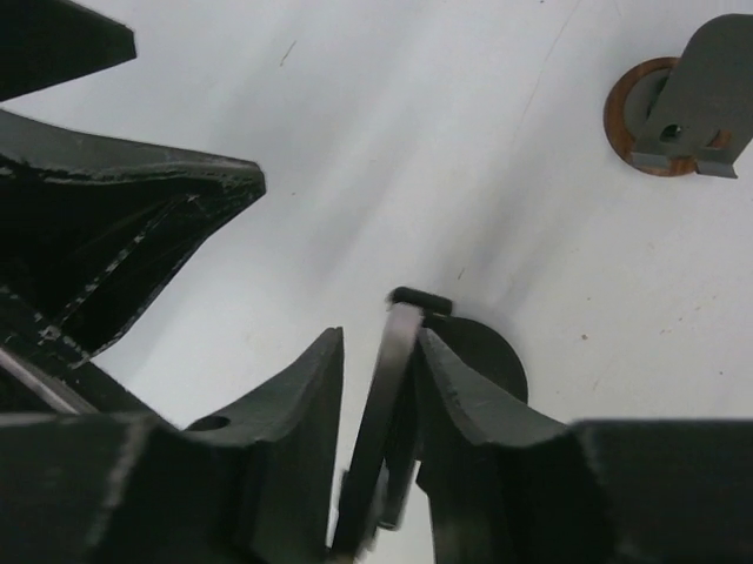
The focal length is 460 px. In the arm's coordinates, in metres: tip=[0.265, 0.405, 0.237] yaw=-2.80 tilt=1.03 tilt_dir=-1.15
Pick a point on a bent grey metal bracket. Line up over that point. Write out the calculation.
Bent grey metal bracket: at (678, 114)
Going straight down, the gripper lands at: (417, 344)
Offset right in the image ~ 0.177 m
Offset up in the image ~ 0.147 m
Image right, in the arm's axes = (cos(yaw), sin(yaw)) = (cos(-2.80), sin(-2.80)) = (-0.942, -0.335)
Image up, in the arm's axes = (-sin(yaw), cos(yaw)) = (0.335, -0.942)
Move = offset right * image right + offset up * image up = 0.177 * (-0.942, -0.335) + 0.147 * (0.335, -0.942) = (-0.117, -0.198) m
New position = tip + move = (0.265, 0.405) + (-0.117, -0.198) = (0.148, 0.207) m
Length of the move = sqrt((-0.117)**2 + (-0.198)**2) = 0.230 m
Lined up before moving (within 0.02 m)? 0.230 >= 0.02, so no
